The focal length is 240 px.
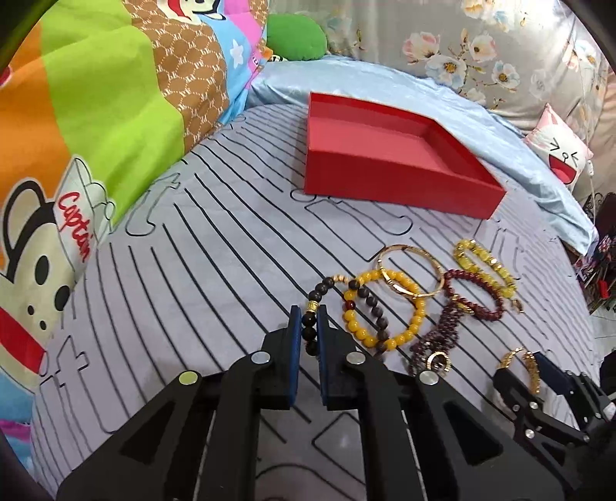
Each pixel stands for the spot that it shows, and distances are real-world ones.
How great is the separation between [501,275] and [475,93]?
1.251m

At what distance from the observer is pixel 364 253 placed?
0.188 metres

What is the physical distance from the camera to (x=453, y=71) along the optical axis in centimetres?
76.0

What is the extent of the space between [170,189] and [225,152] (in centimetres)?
8.9

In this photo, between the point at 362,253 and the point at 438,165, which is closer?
the point at 362,253

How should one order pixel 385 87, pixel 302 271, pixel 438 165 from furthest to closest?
pixel 385 87 → pixel 438 165 → pixel 302 271

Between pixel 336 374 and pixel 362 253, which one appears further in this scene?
pixel 362 253

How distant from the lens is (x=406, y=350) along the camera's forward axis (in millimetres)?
140

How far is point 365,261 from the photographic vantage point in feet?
0.601

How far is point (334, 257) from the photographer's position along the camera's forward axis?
18.2 centimetres

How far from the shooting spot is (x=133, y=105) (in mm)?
182

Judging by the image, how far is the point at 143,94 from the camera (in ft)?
0.622

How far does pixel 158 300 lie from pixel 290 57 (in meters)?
1.014

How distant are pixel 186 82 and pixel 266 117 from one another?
0.157 metres

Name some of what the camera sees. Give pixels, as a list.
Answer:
- empty red box [389,154]
- gold bangle [410,276]
- purple bead strand [439,339]
- yellow bead bracelet [385,308]
- cartoon-print quilt [96,135]
- dark bead bracelet [313,328]

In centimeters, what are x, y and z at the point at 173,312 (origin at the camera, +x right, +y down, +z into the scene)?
(-9.1, 4.2, 13.7)

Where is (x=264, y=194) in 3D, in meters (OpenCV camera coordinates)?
(-0.041, -0.053, 0.220)

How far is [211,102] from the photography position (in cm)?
29.1
